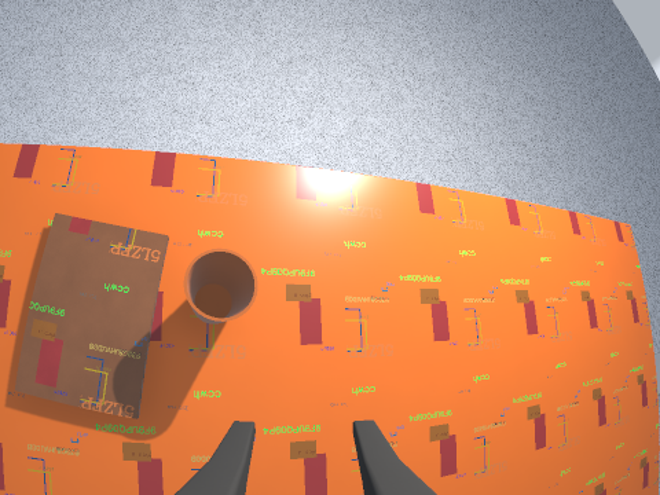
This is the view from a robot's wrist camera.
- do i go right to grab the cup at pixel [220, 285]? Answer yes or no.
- no
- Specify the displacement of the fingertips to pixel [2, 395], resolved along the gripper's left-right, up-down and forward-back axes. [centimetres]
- left by 32.6 centimeters, then down by 12.7 centimeters, then forward by 20.9 centimeters
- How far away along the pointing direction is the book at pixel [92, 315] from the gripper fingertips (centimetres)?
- 26.6 centimeters
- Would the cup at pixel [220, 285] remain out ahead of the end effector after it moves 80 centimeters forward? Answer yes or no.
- no
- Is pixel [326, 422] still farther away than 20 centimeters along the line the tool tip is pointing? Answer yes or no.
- yes
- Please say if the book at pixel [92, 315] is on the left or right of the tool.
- left
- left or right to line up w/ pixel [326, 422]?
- right
